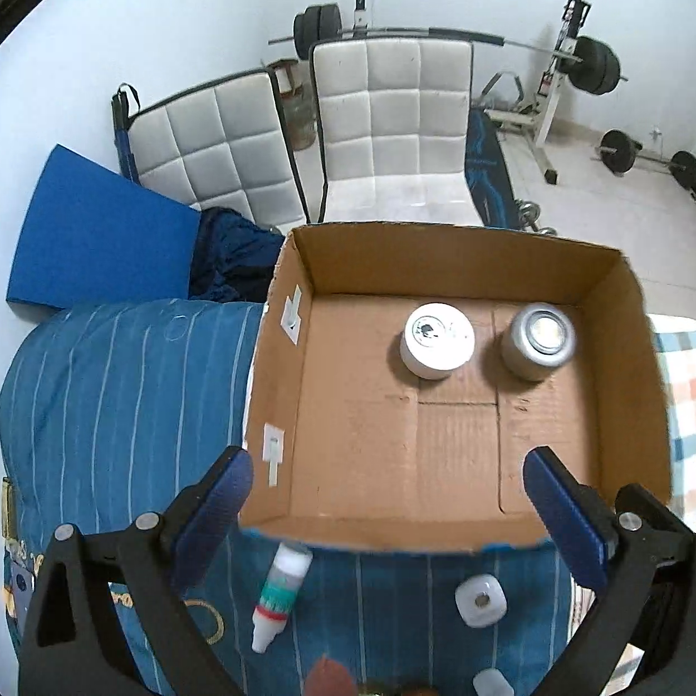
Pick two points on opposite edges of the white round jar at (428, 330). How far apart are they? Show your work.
True size ≈ 6.5 cm
Edges: (413, 310), (456, 368)
Size in the image = √((456 - 413)² + (368 - 310)²) = 72 px
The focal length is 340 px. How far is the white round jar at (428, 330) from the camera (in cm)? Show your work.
Distance from the camera = focal length × true size / size in the image = 340 × 6.5 / 72 = 30.7 cm
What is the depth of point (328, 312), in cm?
35.4
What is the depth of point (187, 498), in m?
0.07
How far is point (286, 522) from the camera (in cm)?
23.7
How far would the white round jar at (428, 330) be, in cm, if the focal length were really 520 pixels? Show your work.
Distance from the camera = focal length × true size / size in the image = 520 × 6.5 / 72 = 46.9 cm
